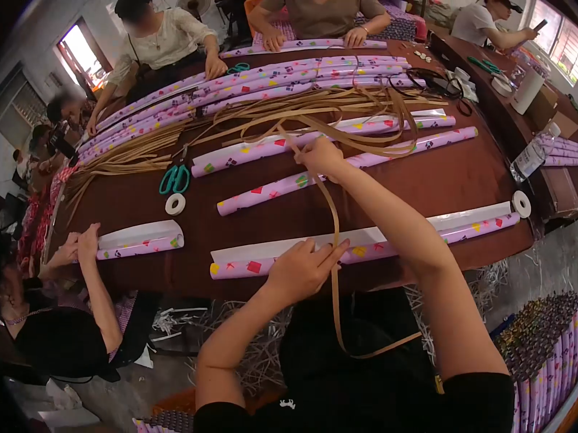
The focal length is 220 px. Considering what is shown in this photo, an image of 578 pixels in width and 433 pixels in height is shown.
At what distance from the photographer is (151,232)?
0.442m

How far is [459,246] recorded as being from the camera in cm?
33.9

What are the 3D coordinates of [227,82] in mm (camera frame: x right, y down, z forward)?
(-192, -406, 569)

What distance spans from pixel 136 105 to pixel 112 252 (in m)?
0.688

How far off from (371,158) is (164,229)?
46.9cm

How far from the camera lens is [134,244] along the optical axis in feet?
1.423

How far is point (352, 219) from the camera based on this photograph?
0.404 m

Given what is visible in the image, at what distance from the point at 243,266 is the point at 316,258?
0.130 metres

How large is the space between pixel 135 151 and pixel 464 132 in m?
1.000

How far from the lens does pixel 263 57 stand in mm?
738

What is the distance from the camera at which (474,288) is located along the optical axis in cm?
88.7

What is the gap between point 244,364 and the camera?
947 mm

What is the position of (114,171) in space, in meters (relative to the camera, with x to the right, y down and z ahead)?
(-0.593, -0.150, 0.567)

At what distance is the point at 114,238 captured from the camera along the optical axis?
470 mm

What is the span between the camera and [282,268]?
34.7cm

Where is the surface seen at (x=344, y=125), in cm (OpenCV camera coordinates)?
(12.6, -21.0, 46.8)

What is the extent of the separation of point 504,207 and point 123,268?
1071 mm

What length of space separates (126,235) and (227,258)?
31.9 centimetres
